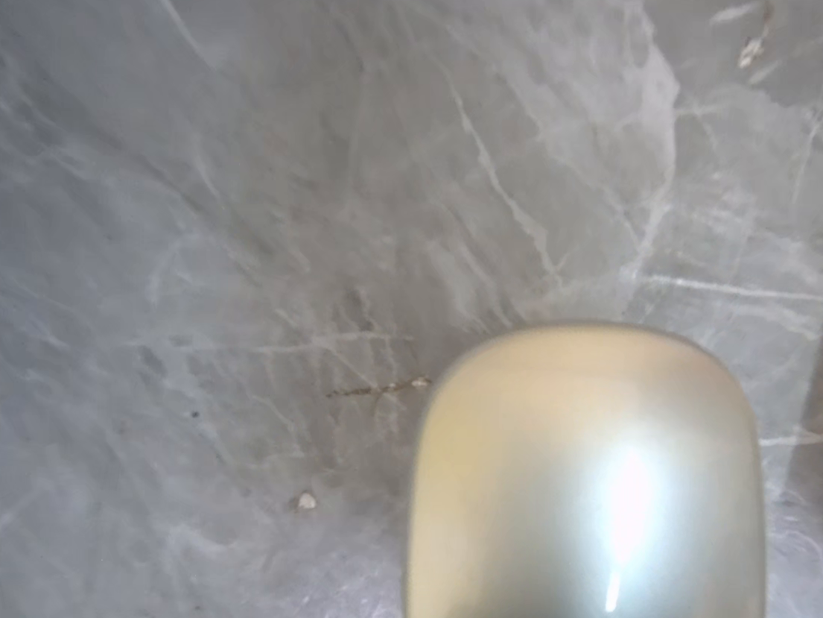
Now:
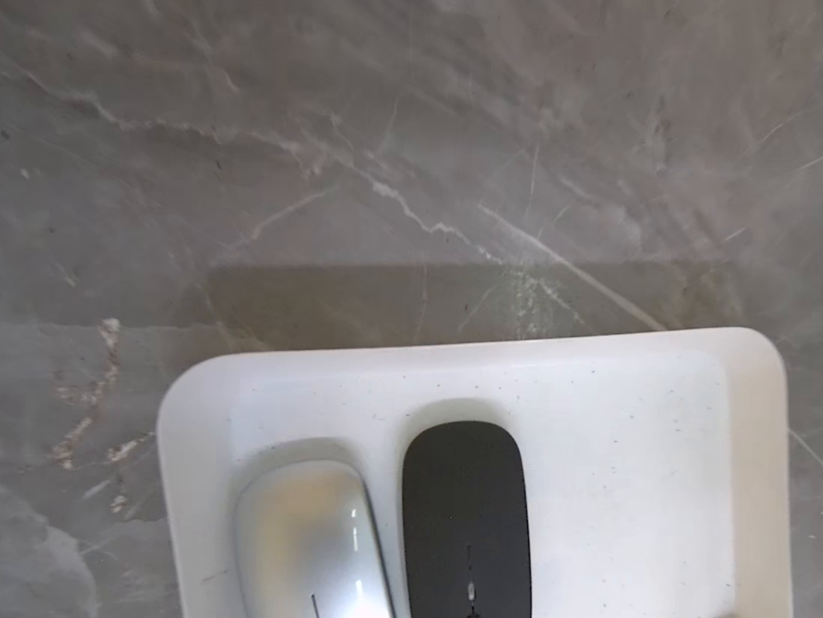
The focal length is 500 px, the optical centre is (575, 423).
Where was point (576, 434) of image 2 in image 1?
out of view
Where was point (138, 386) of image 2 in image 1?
out of view
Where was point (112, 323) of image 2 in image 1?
out of view
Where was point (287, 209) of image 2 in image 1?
out of view
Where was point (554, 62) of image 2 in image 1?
out of view
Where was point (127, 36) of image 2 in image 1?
out of view
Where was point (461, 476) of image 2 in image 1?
out of view
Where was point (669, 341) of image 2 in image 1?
out of view
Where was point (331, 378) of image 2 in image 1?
out of view
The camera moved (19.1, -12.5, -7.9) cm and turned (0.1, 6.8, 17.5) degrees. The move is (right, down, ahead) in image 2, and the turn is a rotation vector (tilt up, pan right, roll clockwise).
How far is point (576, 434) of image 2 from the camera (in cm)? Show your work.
In image 1: out of view, so can't triangulate
Depth by eye ≈ 25.6 cm
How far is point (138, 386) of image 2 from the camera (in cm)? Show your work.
In image 1: out of view, so can't triangulate
Depth by eye ≈ 20.5 cm
